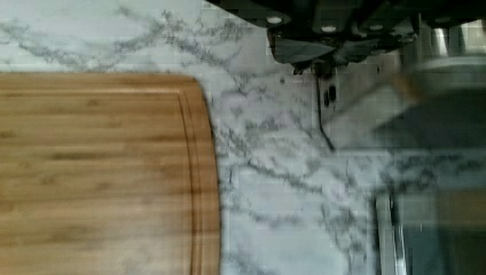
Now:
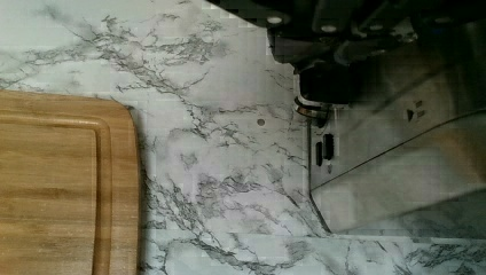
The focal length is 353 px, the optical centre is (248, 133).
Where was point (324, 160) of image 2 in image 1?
[330, 102]
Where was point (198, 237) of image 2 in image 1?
[249, 161]
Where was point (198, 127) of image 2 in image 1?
[240, 89]
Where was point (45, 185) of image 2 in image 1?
[152, 133]
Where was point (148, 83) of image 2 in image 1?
[201, 59]
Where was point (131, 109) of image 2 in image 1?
[195, 79]
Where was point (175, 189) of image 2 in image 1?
[230, 132]
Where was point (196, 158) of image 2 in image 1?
[241, 110]
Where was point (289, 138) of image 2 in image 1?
[303, 91]
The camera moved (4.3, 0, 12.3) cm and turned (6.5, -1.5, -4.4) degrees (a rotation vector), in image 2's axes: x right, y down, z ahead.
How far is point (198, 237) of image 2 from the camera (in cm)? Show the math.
In image 1: (249, 161)
Lens distortion: small
With the camera's turn undone = (249, 161) rotated by (-6.5, 1.5, 4.4) degrees = (255, 202)
Shift in x = 255 − 198 = 57 px
Pixels from centre = 255 − 248 = 7 px
Depth = (focal length × move right − pixels from centre × move ahead) ÷ shift = (353 × 4.3 − 7 × 12.3) ÷ 57 = (1517.9 − 86.1) ÷ 57 = 1431.8 ÷ 57 = 25.1 cm
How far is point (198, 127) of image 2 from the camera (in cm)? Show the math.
In image 1: (240, 89)
Lens distortion: small
With the camera's turn undone = (240, 89) rotated by (-6.5, 1.5, 4.4) degrees = (251, 129)
Shift in x = 251 − 198 = 53 px
Pixels from centre = 251 − 248 = 3 px
Depth = (focal length × move right − pixels from centre × move ahead) ÷ shift = (353 × 4.3 − 3 × 12.3) ÷ 53 = (1517.9 − 36.9) ÷ 53 = 1481 ÷ 53 = 27.9 cm
